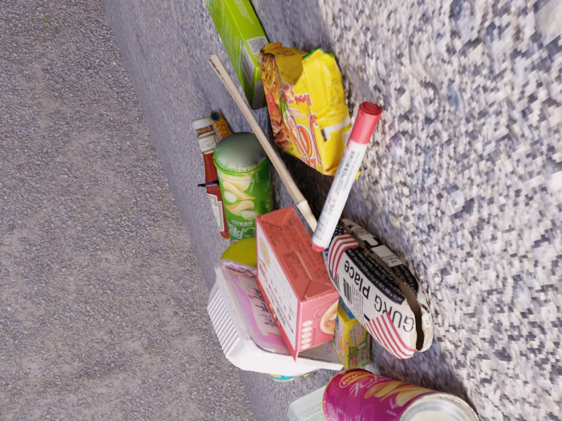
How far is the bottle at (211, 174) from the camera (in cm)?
103.7
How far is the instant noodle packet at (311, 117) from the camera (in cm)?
51.7
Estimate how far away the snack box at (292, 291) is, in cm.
64.3
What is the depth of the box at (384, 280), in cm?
50.6
